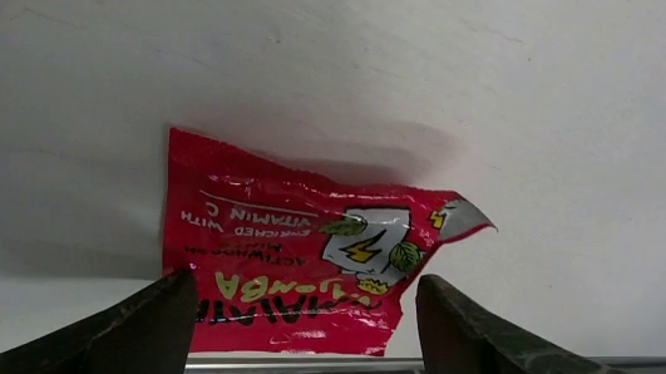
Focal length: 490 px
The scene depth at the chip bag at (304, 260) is 5.8 in.
